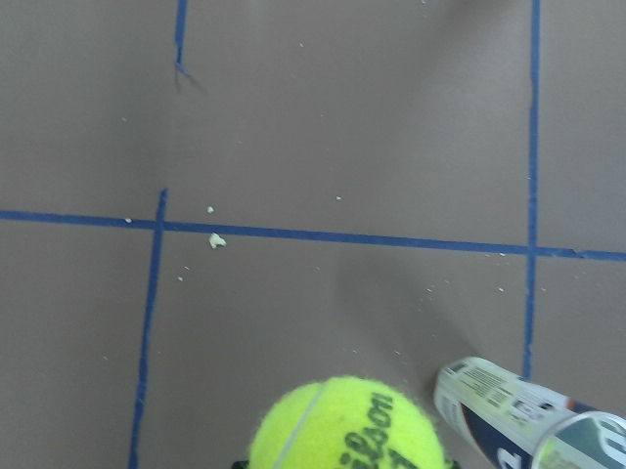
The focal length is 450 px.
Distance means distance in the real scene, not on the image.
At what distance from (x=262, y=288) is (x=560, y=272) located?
32.3 centimetres

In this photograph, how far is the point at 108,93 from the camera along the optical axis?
1.591ft

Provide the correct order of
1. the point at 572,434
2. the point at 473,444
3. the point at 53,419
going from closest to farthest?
the point at 572,434, the point at 473,444, the point at 53,419

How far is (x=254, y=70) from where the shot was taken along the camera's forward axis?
1.620 ft

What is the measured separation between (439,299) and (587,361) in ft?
0.570

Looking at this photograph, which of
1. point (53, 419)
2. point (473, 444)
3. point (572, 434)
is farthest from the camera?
point (53, 419)

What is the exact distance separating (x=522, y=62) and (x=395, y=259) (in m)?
0.266

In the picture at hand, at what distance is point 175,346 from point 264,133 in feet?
0.797

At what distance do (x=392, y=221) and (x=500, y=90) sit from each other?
191mm

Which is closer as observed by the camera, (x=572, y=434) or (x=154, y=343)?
(x=572, y=434)

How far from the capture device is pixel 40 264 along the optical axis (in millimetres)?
469

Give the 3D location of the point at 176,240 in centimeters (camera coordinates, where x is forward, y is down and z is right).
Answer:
(47.7, 0.5, -14.3)

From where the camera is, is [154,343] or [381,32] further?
[381,32]

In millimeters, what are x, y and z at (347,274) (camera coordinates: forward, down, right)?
(482, 40, 37)

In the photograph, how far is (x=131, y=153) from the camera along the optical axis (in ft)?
1.580

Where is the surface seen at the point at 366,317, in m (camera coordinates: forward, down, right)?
(0.480, 0.085, 0.056)

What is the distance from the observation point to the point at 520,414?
310 mm

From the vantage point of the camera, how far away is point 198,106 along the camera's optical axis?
1.602 ft

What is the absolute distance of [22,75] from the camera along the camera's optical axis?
48.3 cm

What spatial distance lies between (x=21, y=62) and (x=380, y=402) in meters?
0.535

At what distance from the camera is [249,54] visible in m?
0.495

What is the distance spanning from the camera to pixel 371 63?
50.0cm

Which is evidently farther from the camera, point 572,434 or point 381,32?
point 381,32
